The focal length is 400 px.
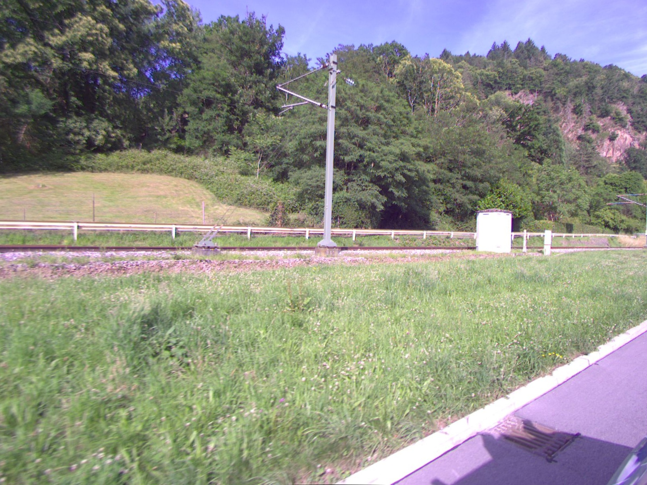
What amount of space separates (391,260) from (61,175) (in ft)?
111

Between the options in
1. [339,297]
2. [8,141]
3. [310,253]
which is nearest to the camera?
[339,297]

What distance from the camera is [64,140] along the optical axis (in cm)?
3888

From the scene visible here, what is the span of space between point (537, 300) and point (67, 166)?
136 ft

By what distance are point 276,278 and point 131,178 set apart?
1306 inches

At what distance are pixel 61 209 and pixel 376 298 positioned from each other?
25.2 meters

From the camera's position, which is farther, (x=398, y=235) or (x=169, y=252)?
(x=398, y=235)

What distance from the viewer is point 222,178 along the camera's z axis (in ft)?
123

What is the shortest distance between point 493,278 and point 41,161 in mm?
40978

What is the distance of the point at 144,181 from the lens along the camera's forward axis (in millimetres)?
36575

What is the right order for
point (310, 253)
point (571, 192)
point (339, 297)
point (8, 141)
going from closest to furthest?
point (339, 297) → point (310, 253) → point (8, 141) → point (571, 192)

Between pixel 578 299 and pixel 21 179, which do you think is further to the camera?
pixel 21 179

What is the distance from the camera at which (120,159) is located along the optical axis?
40.9 m

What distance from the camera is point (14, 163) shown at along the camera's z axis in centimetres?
3519

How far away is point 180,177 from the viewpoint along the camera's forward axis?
40.6 meters

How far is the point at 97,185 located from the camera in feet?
111

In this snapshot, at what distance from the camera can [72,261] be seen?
9578 mm

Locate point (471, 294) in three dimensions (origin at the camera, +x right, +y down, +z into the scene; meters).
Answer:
(3.05, 1.03, 8.19)

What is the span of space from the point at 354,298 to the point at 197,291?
278cm

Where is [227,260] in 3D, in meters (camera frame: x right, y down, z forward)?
(-2.84, 0.50, 12.02)

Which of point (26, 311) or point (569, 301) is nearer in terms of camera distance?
point (26, 311)

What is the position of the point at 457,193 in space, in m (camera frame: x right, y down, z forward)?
(14.55, -5.12, 43.07)

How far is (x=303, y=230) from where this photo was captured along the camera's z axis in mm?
24479
